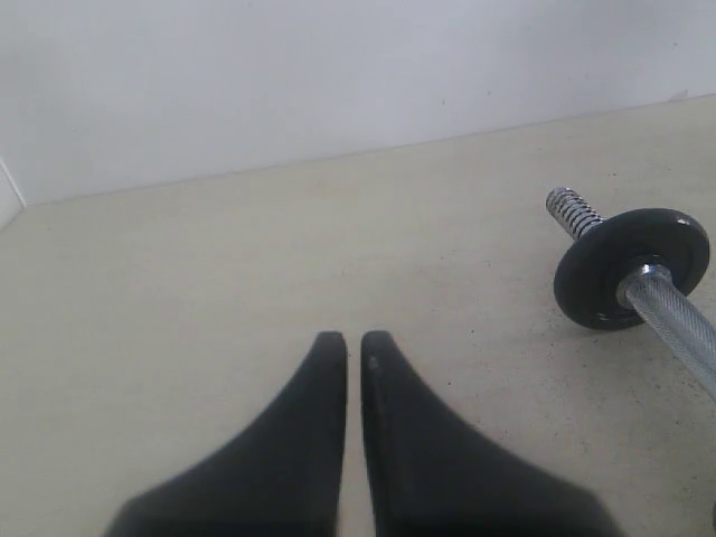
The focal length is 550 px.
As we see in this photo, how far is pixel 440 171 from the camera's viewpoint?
59.6cm

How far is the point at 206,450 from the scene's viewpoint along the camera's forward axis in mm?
331

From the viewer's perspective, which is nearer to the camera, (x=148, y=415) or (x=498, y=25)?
(x=148, y=415)

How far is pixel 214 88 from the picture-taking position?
2.090ft

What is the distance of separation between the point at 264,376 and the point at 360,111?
1.231ft

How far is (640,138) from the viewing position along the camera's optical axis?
595 mm

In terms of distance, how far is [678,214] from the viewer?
31.6cm

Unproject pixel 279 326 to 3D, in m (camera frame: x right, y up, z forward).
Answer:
(-0.058, -0.063, 0.416)

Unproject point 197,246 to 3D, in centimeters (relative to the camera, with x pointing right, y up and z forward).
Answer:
(-15.3, -0.3, 53.4)

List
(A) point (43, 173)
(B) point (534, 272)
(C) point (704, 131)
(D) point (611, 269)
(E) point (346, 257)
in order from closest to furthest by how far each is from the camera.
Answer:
1. (D) point (611, 269)
2. (B) point (534, 272)
3. (E) point (346, 257)
4. (C) point (704, 131)
5. (A) point (43, 173)

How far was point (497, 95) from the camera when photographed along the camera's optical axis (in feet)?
2.089

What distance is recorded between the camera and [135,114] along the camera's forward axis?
2.151 ft

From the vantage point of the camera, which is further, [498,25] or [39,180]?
[39,180]

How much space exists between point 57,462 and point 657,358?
1.216 feet

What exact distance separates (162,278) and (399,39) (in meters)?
0.353

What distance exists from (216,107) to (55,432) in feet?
1.332

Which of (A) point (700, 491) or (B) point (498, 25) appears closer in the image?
(A) point (700, 491)

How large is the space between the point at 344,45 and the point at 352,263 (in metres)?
0.272

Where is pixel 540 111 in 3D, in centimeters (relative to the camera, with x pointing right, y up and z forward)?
(21.6, 15.4, 64.6)

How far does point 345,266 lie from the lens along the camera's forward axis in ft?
1.539

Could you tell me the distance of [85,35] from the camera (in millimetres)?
607

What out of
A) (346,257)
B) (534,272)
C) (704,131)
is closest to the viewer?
(534,272)

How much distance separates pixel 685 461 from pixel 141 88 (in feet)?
2.025
